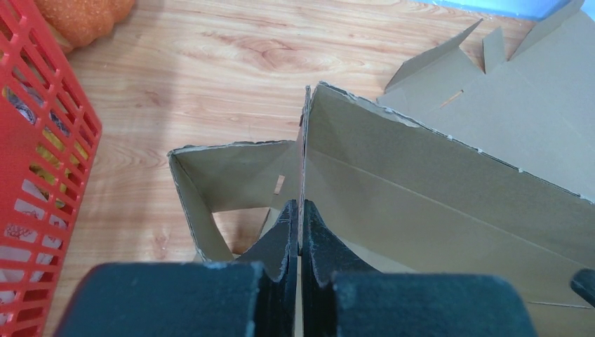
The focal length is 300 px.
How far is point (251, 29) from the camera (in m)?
0.44
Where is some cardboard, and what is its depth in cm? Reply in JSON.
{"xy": [424, 196], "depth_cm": 19.7}
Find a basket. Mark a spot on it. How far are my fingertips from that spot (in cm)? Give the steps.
Where the fingertips would meet: pixel (300, 207), depth ≈ 14.9 cm
Basket: pixel (50, 126), depth ≈ 24.1 cm
Ahead = object depth - fingertip depth = 24.1 - 14.9 = 9.2 cm
Right of the fingertips ≈ -20.2 cm
Down from the fingertips ≈ -5.3 cm
Straight-line distance = √(ahead² + right² + down²) = √(9.2² + (-20.2)² + (-5.3)²) = 22.8 cm
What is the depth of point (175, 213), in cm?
33.4
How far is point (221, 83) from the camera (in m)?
0.40
